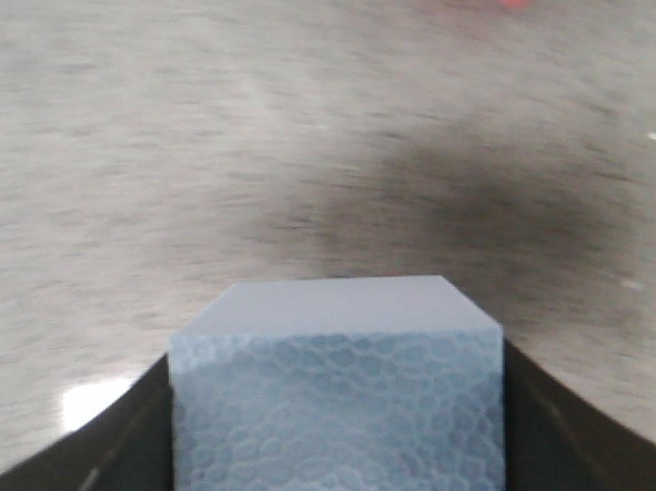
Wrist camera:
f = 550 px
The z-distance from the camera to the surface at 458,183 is 0.201 metres.
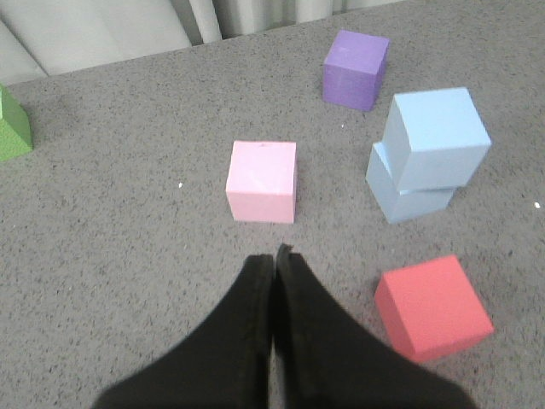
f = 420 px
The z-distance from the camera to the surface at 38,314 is 0.397 metres.
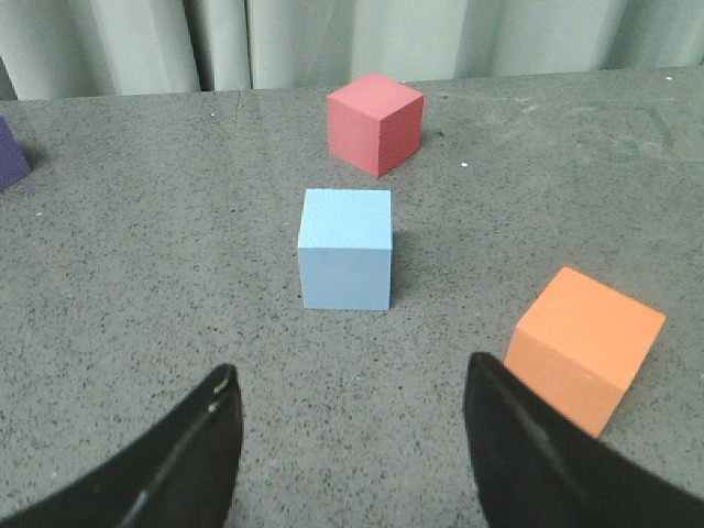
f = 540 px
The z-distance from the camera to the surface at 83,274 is 0.404 metres.
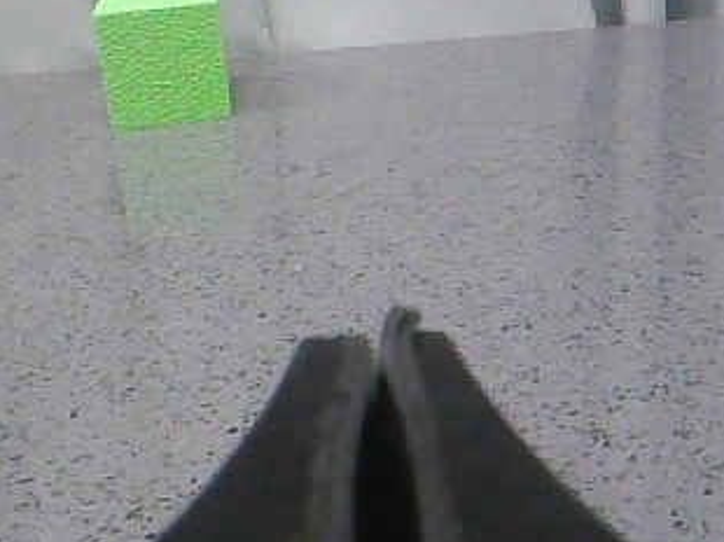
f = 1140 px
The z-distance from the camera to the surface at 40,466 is 0.308 metres.
